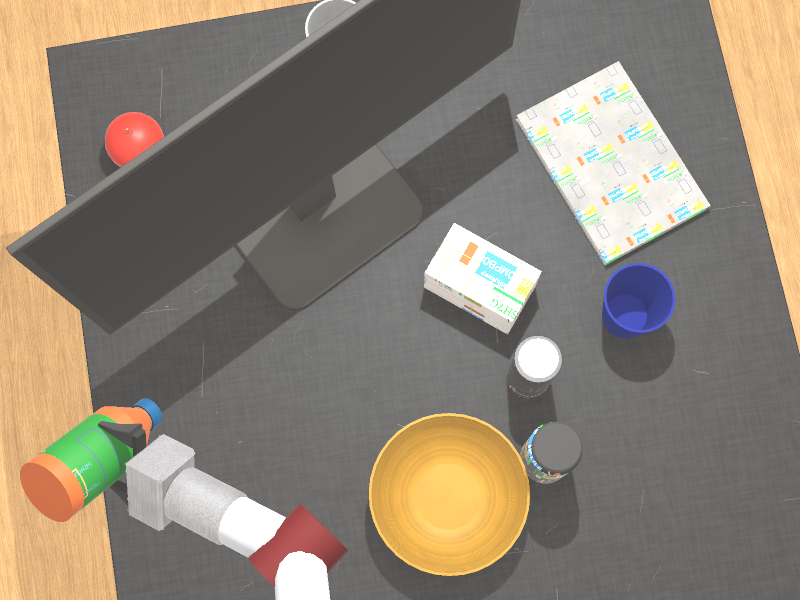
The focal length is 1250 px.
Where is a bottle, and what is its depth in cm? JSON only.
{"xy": [83, 461], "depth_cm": 112.0}
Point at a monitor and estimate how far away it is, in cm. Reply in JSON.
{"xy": [273, 166], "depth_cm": 131.3}
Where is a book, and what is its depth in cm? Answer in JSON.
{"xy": [612, 163], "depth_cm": 157.9}
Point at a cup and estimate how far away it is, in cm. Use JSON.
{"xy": [637, 300], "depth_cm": 155.3}
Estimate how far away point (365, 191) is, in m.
1.582
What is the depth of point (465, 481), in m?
1.506
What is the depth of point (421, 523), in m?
1.495
